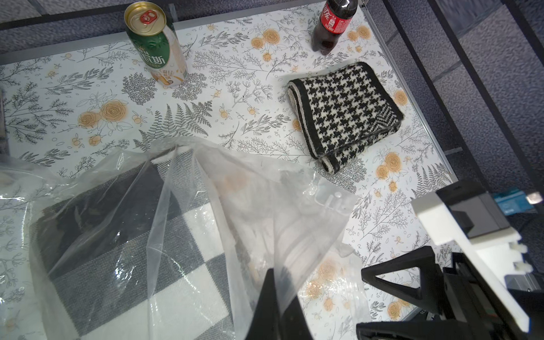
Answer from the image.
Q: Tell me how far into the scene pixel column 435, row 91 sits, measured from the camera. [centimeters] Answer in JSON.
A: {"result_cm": 51.8}
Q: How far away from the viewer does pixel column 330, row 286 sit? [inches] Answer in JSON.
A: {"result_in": 14.3}
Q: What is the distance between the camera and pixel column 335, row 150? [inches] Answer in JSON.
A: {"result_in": 15.0}
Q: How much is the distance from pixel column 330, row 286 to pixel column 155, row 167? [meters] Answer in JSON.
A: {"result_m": 0.377}
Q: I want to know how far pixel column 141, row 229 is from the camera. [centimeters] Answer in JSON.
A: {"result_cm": 29.0}
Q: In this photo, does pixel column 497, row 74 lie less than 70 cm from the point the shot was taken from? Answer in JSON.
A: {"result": true}
